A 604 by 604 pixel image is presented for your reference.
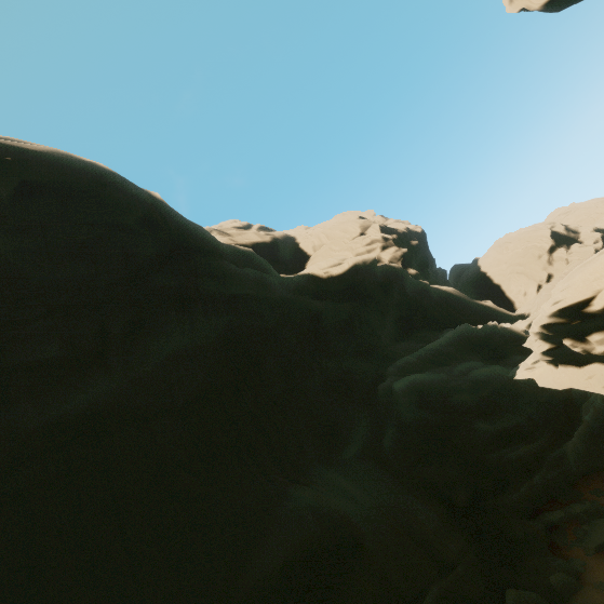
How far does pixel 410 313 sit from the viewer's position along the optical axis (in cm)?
3716

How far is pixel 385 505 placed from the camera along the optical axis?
51.8 feet

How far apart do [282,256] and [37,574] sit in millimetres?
51380

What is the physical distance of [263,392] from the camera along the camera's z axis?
19.7 meters

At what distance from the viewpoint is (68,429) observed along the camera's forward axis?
1440 centimetres

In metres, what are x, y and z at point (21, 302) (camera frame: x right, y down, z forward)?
(-12.96, -0.02, 16.55)

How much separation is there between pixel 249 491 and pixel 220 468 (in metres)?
1.58

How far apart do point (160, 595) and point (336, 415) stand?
1100cm

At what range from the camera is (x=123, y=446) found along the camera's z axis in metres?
14.4

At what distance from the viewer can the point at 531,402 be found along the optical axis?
646 inches

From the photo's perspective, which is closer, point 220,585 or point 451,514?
point 220,585

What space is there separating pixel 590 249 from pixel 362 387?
40620 mm

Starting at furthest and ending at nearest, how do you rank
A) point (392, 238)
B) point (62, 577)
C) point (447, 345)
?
point (392, 238) > point (447, 345) > point (62, 577)

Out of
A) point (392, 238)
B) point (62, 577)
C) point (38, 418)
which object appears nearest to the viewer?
point (62, 577)

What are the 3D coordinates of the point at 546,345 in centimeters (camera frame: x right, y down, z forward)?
(826, 145, 1139)

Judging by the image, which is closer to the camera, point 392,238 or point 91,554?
point 91,554

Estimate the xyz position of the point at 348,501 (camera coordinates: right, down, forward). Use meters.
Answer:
(1.95, 8.26, 14.48)

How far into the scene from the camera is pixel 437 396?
18146mm

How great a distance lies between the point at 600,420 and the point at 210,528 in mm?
24436

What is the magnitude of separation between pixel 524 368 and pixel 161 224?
22125 millimetres

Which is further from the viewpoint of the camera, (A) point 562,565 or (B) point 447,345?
(B) point 447,345

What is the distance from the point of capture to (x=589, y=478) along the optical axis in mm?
20374

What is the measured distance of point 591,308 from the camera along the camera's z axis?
29.6 ft
